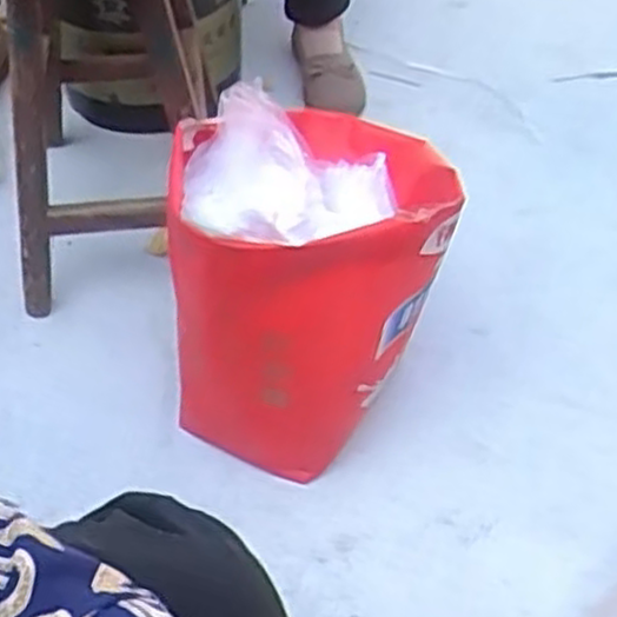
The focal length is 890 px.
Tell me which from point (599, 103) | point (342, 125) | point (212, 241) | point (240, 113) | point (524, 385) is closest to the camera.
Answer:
point (212, 241)

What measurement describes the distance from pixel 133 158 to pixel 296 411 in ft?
1.907

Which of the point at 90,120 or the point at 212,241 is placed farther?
the point at 90,120

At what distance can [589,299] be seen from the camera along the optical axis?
3.536 feet

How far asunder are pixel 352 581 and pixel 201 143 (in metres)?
0.424

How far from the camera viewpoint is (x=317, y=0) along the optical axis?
1.357m

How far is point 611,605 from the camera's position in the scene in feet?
2.507

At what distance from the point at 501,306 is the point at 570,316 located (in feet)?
0.265

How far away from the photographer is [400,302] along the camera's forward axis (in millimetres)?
755

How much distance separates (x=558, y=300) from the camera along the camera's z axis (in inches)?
41.90

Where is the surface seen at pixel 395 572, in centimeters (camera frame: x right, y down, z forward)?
(8.1, 24.8, 83.1)

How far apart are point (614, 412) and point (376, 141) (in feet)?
1.267

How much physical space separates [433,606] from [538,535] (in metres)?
0.127

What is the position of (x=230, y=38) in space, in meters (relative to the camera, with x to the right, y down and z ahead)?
(-0.110, -0.374, 1.253)

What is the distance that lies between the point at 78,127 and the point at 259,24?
32.6 centimetres

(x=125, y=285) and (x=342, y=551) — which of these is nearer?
(x=342, y=551)

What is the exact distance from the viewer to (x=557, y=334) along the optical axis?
1.035 metres

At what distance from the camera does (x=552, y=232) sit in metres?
1.149

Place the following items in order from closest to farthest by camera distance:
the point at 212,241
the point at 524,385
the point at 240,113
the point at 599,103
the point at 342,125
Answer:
the point at 212,241
the point at 240,113
the point at 342,125
the point at 524,385
the point at 599,103

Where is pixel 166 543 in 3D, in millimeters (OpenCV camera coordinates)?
(-54, 89, 331)

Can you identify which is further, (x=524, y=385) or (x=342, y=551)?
(x=524, y=385)

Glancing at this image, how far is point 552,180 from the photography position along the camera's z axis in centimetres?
123.1

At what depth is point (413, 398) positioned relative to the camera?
94.4 centimetres
